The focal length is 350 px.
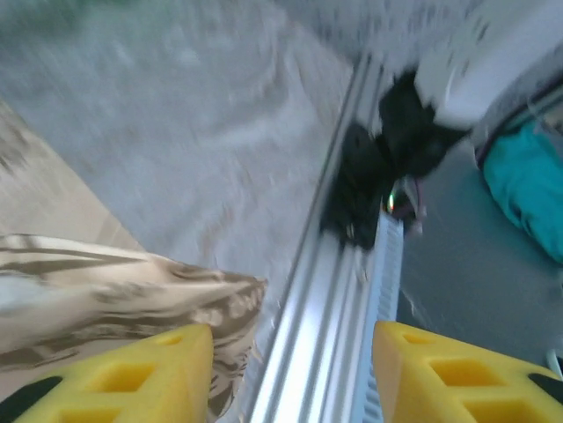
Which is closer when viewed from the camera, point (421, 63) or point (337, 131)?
point (421, 63)

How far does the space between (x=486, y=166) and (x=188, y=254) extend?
0.577m

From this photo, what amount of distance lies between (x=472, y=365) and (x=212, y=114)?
34.7 centimetres

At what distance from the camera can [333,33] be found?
620 mm

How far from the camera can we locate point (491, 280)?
503mm

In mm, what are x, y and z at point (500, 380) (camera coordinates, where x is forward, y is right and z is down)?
(62, 39, 30)

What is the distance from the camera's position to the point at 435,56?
1.002 feet

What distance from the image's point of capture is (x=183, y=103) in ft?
1.158

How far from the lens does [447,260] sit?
468mm

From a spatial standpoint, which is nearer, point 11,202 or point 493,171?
point 11,202

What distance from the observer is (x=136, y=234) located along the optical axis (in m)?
0.270

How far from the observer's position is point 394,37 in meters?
0.596

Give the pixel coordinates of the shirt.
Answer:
[114,278]

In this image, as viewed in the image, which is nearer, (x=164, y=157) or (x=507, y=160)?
(x=164, y=157)

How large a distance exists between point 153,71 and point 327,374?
33.7 cm

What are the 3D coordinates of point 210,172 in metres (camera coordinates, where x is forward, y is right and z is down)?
(0.333, -0.072, -0.038)

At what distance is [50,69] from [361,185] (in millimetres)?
329

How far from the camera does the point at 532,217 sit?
0.603 meters
